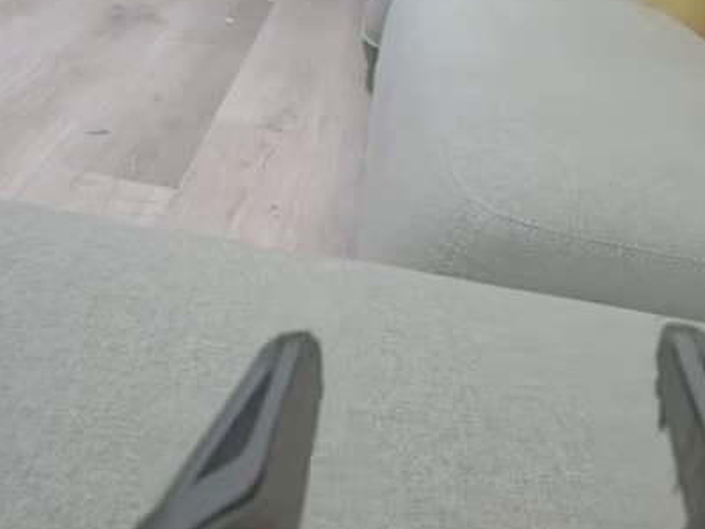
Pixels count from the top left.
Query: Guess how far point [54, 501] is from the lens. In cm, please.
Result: Roughly 28.0 centimeters from the viewpoint.
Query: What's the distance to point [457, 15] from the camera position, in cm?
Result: I'd estimate 115.9 centimeters.
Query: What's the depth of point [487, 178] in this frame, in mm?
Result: That's 702 millimeters.
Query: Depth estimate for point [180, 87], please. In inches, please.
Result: It's 66.5 inches away.
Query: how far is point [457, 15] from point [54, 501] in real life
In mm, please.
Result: I'd say 996 millimeters.
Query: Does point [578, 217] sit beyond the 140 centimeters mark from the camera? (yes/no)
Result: no
